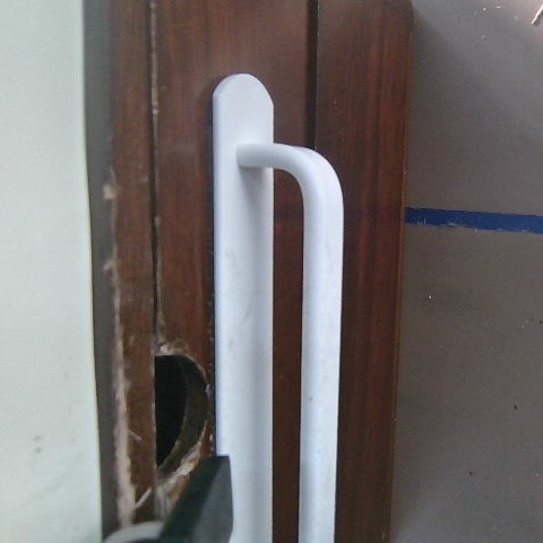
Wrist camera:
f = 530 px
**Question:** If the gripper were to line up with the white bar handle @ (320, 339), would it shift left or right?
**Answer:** left

